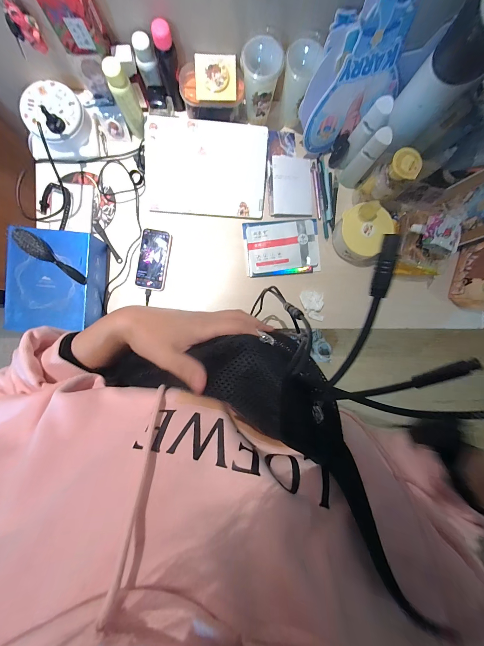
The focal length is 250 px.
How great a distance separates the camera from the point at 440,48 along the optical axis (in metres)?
0.424

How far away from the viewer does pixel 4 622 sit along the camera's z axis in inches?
4.67

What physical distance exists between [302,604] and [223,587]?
0.044m

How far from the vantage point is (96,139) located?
0.635m

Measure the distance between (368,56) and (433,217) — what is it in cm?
35.2

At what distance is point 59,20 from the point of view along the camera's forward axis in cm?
44.8

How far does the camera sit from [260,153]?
628mm

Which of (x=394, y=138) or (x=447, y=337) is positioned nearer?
(x=394, y=138)

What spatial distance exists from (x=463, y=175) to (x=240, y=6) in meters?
0.632

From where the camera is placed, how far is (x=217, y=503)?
15.9 cm

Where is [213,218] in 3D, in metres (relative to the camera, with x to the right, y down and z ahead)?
(-0.080, -0.296, 0.706)

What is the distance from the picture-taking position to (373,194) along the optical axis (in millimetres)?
599

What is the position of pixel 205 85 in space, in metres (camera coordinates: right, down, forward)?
(-0.084, -0.542, 0.567)

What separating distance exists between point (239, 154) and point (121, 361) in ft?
1.929

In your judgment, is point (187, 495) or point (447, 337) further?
point (447, 337)

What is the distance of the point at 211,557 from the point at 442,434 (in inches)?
11.62

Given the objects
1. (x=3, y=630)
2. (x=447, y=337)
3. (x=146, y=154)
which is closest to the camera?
(x=3, y=630)

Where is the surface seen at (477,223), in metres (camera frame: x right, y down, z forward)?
(0.603, -0.254, 0.637)

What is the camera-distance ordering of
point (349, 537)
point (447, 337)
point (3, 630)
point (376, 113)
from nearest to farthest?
point (3, 630)
point (349, 537)
point (376, 113)
point (447, 337)

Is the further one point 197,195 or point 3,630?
point 197,195

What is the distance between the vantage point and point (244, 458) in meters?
0.177

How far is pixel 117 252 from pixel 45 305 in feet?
0.665

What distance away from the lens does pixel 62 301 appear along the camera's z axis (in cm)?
56.1
